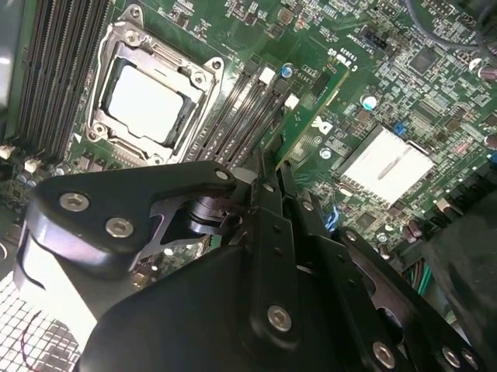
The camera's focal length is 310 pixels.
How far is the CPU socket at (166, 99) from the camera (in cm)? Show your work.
True size ≈ 7.6 cm
Endpoints: (98, 65), (205, 118)
Size in pixels = sqrt((205 - 98)^2 + (118 - 65)^2) = 119 px
Distance = focal length * true size / size in pixels = 310 * 7.6 / 119 = 19.8 cm
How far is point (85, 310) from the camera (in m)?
0.065
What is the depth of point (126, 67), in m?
0.192
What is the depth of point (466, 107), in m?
0.189
